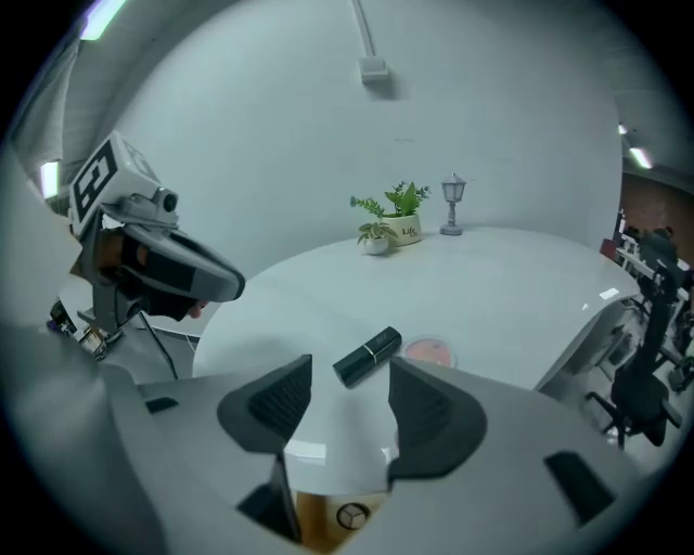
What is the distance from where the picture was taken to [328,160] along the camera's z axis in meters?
0.501

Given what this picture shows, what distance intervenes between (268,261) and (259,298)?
1.506ft

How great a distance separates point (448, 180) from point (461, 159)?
17.0 centimetres

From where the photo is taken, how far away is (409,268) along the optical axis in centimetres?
32.7

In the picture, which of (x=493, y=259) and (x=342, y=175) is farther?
(x=342, y=175)

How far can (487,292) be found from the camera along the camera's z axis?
219 mm

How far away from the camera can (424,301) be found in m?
0.229

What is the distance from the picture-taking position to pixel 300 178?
0.534 metres

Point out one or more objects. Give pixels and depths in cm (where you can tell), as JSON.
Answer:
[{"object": "round three-spoke emblem", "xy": [349, 515]}, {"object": "miniature lamp post", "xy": [452, 199], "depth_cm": 43.1}]

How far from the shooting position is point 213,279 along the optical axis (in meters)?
0.098

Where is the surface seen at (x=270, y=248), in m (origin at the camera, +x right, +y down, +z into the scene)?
(-0.357, -0.128, 0.675)

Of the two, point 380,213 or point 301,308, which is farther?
point 380,213

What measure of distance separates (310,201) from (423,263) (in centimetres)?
46.5

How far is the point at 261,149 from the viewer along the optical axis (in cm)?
48.7

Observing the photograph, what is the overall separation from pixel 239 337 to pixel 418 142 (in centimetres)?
71.7

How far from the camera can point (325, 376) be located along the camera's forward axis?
0.152 m

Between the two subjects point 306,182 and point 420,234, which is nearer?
point 420,234

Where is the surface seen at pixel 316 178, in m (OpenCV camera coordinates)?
(-0.128, -0.357, 0.531)
